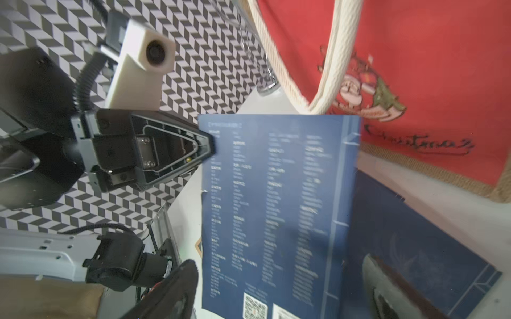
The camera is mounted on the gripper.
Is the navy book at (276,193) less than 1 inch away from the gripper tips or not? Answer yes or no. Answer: no
